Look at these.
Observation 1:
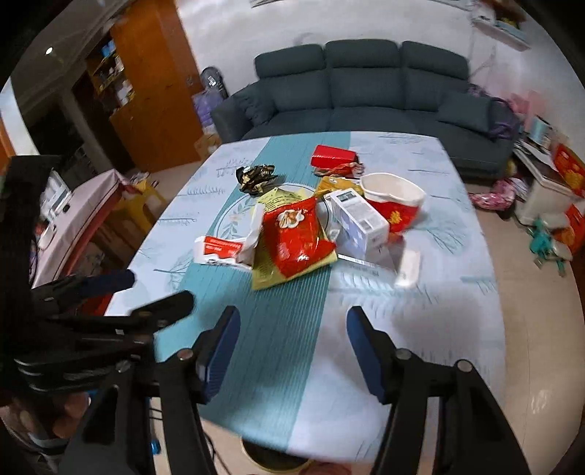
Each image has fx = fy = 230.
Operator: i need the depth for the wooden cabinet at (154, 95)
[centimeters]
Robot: 148.2 cm
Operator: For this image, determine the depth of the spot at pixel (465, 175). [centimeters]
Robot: 99.3 cm
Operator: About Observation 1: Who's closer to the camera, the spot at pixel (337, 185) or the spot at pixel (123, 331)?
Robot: the spot at pixel (123, 331)
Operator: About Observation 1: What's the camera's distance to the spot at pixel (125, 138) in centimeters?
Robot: 194.2 cm
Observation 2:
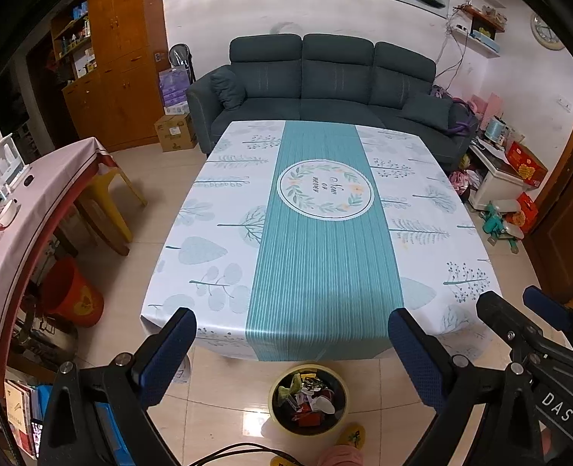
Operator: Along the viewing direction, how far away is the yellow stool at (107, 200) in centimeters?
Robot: 101.4 cm
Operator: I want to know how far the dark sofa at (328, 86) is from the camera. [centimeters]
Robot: 157.0 cm
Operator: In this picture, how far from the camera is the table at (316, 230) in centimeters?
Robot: 39.5 cm
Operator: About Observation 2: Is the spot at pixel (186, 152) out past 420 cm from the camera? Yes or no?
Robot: no
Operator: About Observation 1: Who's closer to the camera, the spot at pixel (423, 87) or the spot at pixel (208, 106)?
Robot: the spot at pixel (423, 87)
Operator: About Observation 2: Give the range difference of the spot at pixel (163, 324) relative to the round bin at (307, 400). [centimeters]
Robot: -32.4 cm
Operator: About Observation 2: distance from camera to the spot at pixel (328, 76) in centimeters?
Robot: 152.0 cm
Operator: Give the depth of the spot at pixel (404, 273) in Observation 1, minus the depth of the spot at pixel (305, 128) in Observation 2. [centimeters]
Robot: -40.9 cm
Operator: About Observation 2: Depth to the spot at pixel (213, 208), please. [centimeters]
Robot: 43.3 cm
